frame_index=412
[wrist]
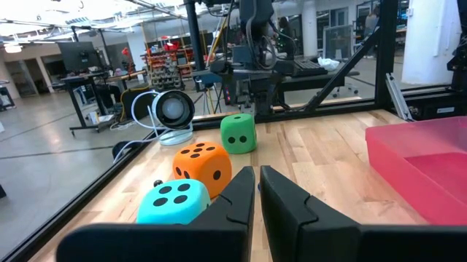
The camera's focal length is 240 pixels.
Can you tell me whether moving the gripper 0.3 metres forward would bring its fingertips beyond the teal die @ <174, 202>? Yes
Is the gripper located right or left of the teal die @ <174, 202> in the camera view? Right
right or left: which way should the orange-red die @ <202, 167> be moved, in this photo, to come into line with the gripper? Right
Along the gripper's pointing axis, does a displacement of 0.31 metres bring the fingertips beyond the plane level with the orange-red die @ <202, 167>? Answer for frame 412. Yes
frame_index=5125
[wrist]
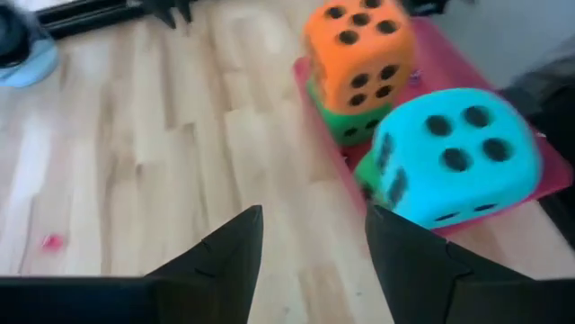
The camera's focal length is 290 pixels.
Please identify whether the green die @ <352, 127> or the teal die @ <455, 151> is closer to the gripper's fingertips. The teal die
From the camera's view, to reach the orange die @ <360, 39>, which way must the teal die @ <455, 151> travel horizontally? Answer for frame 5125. Left
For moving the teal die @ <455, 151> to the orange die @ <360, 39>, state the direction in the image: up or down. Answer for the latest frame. Up
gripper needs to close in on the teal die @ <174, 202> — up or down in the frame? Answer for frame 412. Down
